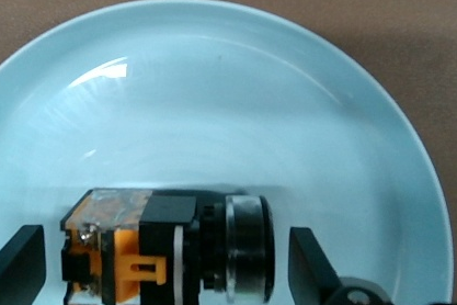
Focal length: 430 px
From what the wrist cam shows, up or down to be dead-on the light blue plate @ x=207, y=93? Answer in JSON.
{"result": "up"}
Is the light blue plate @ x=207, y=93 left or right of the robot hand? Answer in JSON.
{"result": "right"}
